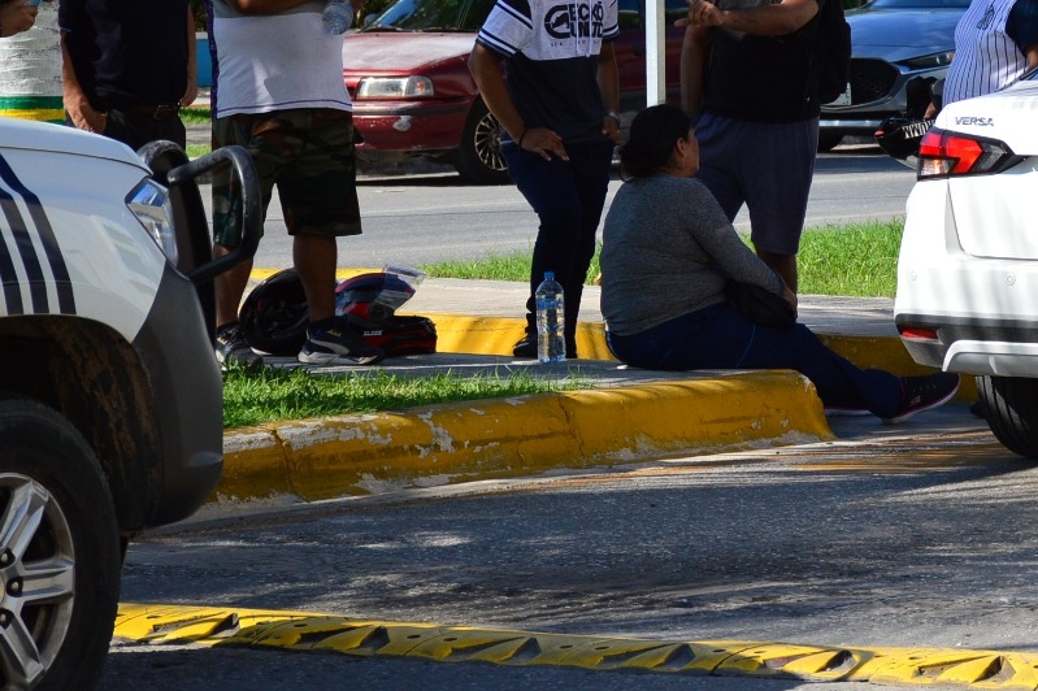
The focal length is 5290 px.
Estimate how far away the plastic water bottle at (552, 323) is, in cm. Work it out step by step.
Endpoints: (548, 271), (551, 364)
Real size ~ 34.3 cm
Apparent size = sqrt((551 - 548)**2 + (364 - 271)**2) = 93 px
Distance from the camera = focal length * real size / apparent size = 5290 * 34.3 / 93 = 1951.0 cm
